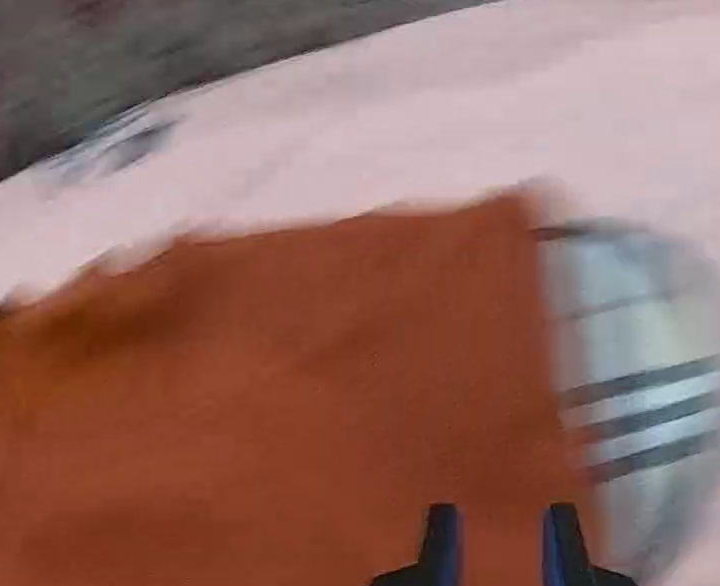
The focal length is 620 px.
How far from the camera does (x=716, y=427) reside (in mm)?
139

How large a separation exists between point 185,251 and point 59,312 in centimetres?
7.5

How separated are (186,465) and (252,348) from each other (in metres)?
0.047

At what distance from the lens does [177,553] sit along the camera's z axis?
180 millimetres

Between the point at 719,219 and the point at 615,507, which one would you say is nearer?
the point at 615,507

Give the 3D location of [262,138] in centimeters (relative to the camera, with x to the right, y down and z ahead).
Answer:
(-5.2, -7.9, 31.1)

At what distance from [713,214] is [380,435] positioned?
0.128 m

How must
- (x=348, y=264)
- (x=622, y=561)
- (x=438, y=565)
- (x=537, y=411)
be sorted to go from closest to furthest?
(x=438, y=565) → (x=622, y=561) → (x=537, y=411) → (x=348, y=264)

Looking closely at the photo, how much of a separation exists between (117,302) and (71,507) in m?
0.090

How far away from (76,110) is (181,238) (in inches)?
9.08

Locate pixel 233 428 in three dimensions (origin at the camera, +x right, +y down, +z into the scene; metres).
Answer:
(-0.043, 0.044, 0.202)

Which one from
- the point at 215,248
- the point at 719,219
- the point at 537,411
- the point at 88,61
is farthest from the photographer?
the point at 88,61

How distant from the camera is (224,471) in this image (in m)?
0.192

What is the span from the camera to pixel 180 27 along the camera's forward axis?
356 millimetres

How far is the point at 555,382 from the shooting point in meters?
0.160

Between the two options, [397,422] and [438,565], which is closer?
[438,565]

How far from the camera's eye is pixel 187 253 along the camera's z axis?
0.835 ft

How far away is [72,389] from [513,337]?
0.200 meters

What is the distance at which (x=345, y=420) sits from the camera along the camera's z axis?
0.184 m

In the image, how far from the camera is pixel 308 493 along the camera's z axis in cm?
17.5

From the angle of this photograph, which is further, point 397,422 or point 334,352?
point 334,352

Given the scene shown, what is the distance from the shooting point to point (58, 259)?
32.7 cm

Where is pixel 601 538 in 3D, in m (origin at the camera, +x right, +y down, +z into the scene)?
(0.059, 0.061, 0.138)
